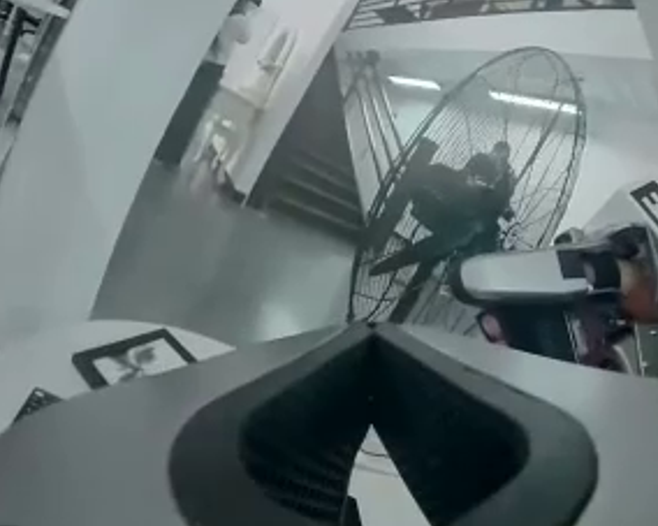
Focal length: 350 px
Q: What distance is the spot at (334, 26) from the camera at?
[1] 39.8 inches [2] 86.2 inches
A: 2
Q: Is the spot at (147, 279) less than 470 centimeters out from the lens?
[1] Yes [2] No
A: 1
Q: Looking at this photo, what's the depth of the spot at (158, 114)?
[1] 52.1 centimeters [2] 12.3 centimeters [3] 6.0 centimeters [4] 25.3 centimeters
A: 1
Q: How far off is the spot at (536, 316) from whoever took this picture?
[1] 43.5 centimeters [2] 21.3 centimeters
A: 2
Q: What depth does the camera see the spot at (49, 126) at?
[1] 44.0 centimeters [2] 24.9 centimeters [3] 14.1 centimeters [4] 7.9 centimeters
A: 1
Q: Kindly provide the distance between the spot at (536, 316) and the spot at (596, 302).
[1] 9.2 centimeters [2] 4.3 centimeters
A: 2
